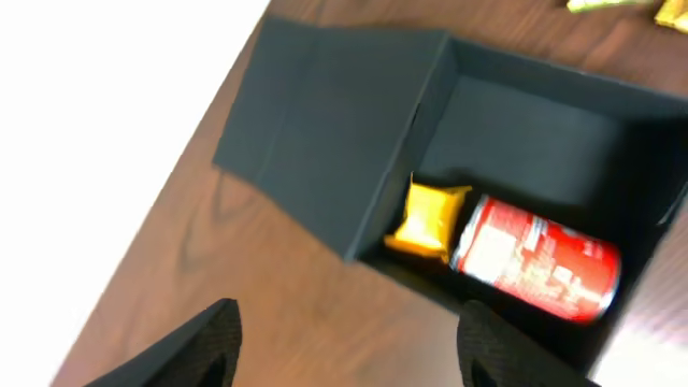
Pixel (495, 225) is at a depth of 26 cm.
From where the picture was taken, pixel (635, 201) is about 28 cm away.
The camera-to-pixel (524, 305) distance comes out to 31 cm.
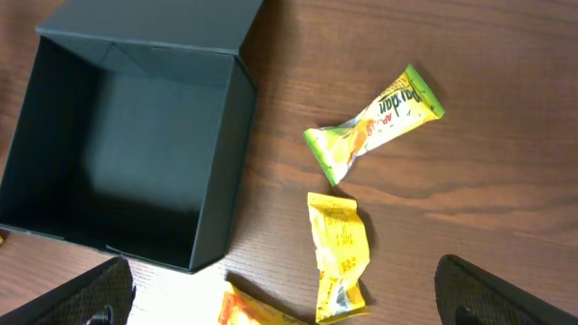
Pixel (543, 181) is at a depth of 29 cm.
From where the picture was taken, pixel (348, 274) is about 27 cm away.
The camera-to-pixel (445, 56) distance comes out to 32 cm.
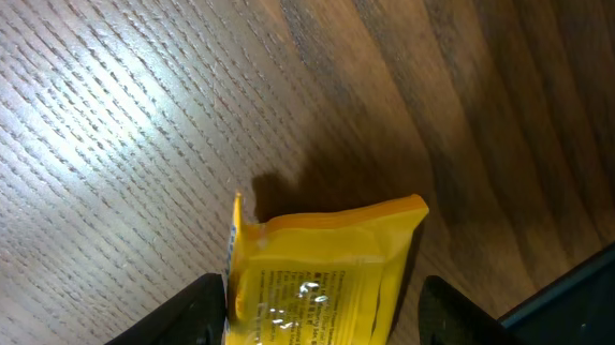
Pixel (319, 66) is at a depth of 10 cm.
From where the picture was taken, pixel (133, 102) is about 10 cm away.
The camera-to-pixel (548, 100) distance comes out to 10 cm.
